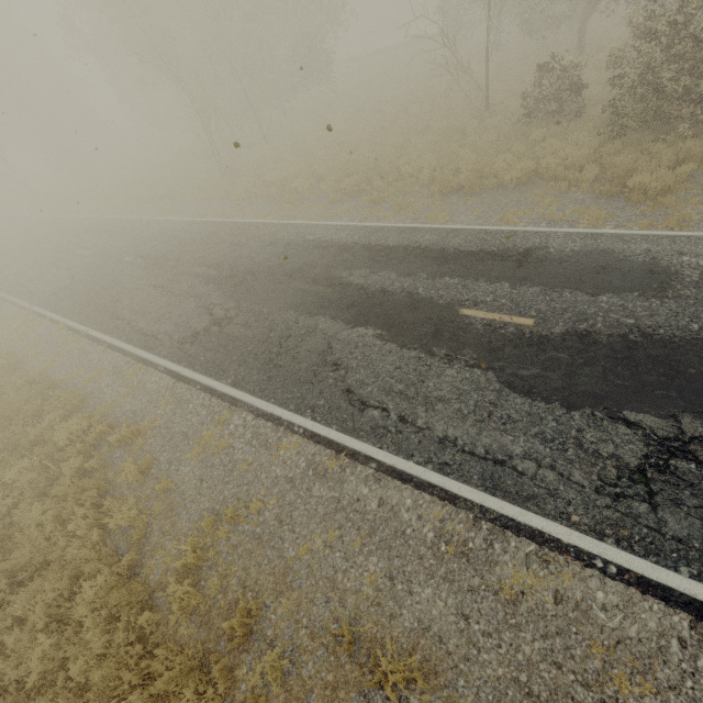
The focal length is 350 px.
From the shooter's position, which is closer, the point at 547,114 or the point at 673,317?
the point at 673,317

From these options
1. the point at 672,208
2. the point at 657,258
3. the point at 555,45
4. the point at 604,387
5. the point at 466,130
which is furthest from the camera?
the point at 555,45

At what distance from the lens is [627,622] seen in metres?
3.95

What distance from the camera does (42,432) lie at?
348 inches

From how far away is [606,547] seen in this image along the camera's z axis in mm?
4324

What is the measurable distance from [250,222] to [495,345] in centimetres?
1190

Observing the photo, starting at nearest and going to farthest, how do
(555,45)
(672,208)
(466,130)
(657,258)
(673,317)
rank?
(673,317), (657,258), (672,208), (466,130), (555,45)

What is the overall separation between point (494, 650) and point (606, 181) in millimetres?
11747

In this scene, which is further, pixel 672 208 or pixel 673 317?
pixel 672 208

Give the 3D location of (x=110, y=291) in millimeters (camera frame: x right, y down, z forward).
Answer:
(-9287, -2306, 13539)

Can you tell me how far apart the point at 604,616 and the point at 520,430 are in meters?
2.37

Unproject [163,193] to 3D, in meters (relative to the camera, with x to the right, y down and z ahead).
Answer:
(-11.53, -9.65, 21.52)

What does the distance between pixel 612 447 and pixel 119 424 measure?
10.0 m

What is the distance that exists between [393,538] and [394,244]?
26.0 feet

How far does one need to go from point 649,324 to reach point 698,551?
12.1 ft

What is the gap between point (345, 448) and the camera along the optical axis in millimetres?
6281

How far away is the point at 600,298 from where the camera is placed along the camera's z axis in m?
6.87

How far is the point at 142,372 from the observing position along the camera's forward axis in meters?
9.69

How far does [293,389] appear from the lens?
751 cm

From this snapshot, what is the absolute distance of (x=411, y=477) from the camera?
5605mm

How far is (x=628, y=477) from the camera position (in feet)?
15.5

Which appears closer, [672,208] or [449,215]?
[672,208]

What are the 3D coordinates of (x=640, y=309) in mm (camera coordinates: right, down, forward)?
(5304, -775, 6441)
